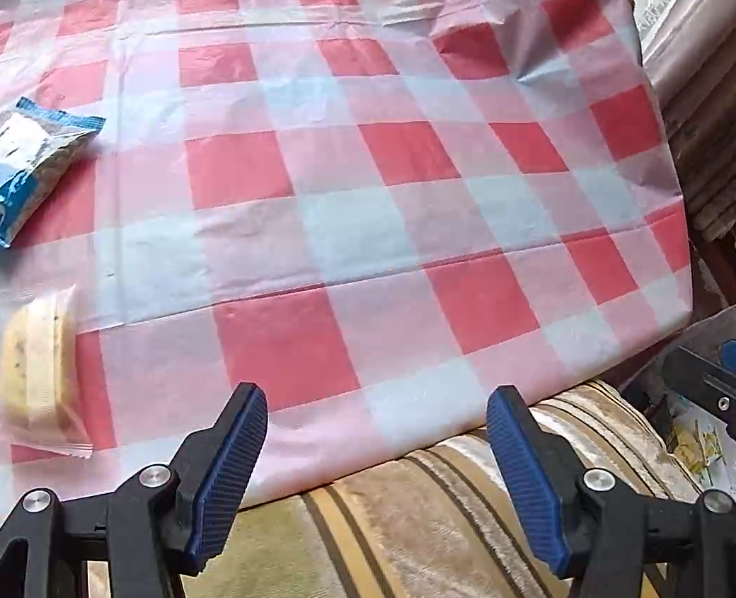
Need to know the nearer one: the blue packet at (18, 172) or the spot at pixel (492, 194).
The blue packet at (18, 172)
How far away does the spot at pixel (424, 562) sit from the point where this was shot? Measure in centimetres.
11.9 centimeters
Along the viewing direction, how far away is the checked tablecloth at (312, 129)? Measure in centimetres.
26.2 centimeters
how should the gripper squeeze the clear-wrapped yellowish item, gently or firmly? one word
Gently
From the camera, how far is the spot at pixel (526, 478)? Measure in centimetres.
8.1 centimeters
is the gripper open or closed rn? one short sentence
The gripper is open.
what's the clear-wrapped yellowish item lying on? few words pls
on the checked tablecloth
